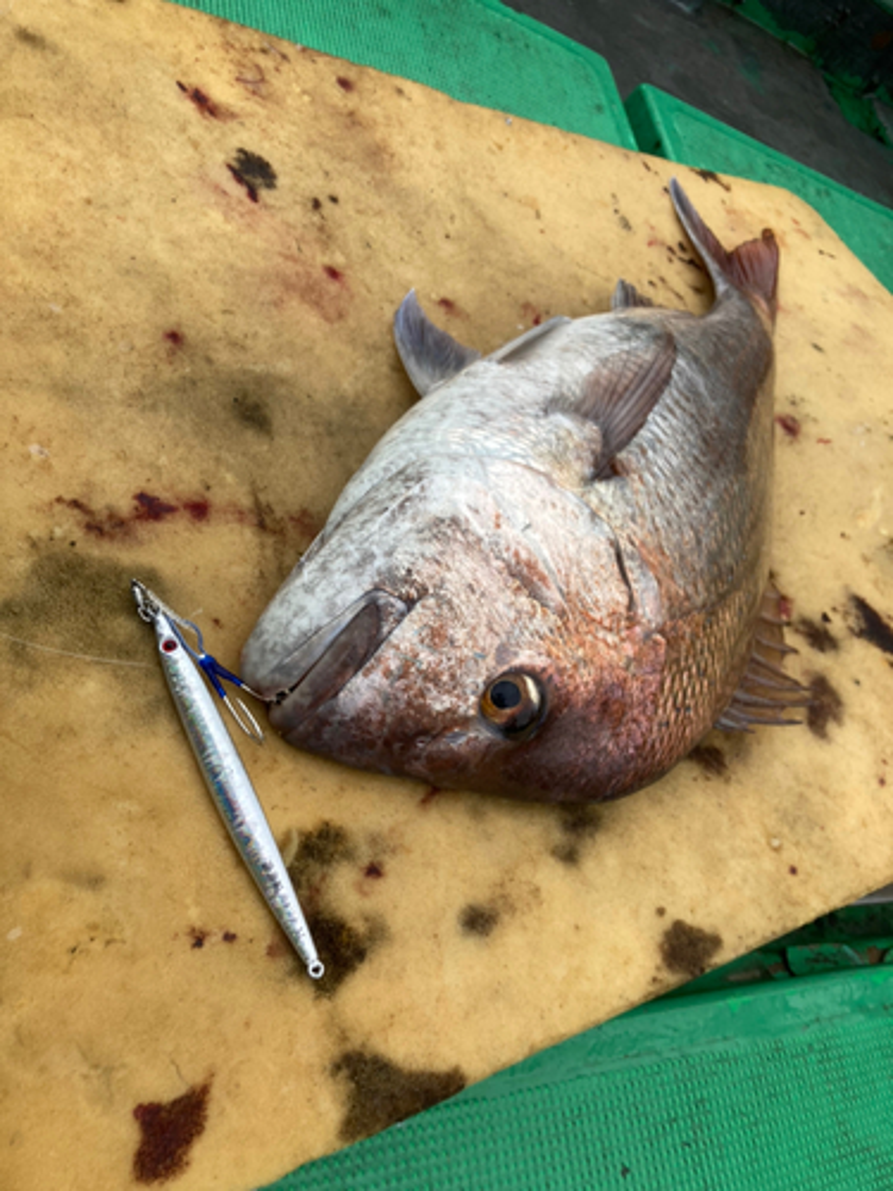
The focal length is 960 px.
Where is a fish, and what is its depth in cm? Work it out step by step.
Position in the image: (553, 553)
Edges: (348, 763), (777, 244)
Span in the image = √((777 − 348)² + (763 − 244)²) = 673 px
Actual span ≈ 30.1 cm
Distance = focal length × actual span / span in the image = 960 × 30.1 / 673 = 42.9 cm
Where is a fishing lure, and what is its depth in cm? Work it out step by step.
Position in the image: (227, 761)
Edges: (136, 580), (313, 975)
Span in the image = √((313 − 136)² + (975 − 580)²) = 433 px
Actual span ≈ 18.0 cm
Distance = focal length × actual span / span in the image = 960 × 18.0 / 433 = 39.9 cm
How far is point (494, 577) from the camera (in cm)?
40.3
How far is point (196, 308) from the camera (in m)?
0.51
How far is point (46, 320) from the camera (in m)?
0.46
